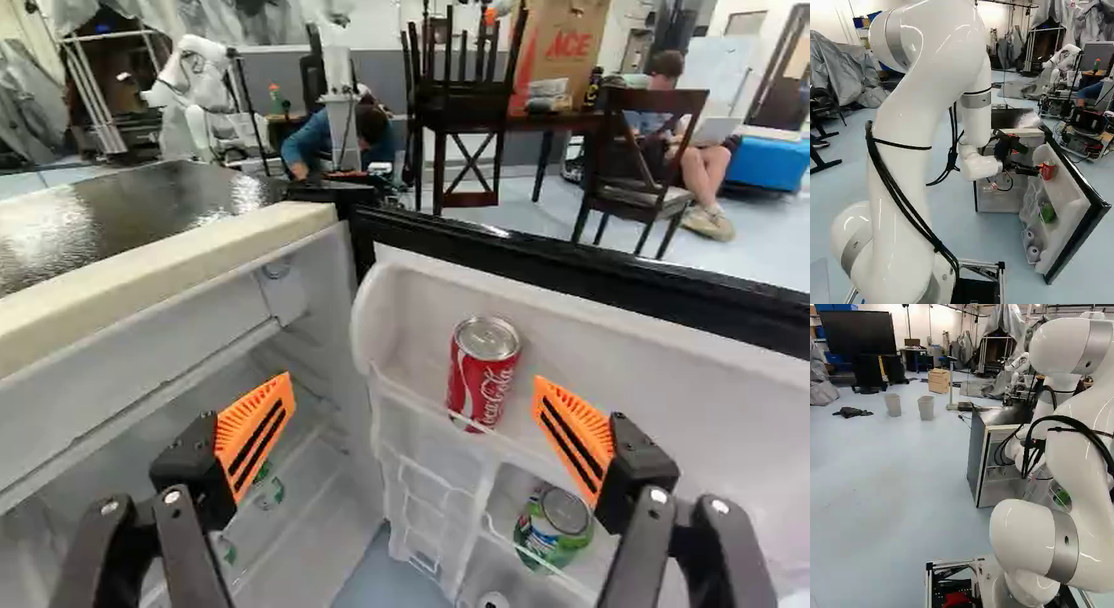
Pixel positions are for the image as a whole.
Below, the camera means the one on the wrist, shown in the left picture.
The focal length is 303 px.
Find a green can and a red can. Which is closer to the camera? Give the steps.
Green can: at (553, 526), depth ≈ 30.3 cm
Red can: at (483, 371), depth ≈ 23.7 cm
Depths: 23.7 < 30.3
Closer to the camera: red can
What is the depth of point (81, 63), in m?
3.256
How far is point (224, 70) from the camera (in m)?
1.747
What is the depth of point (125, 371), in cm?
26.5
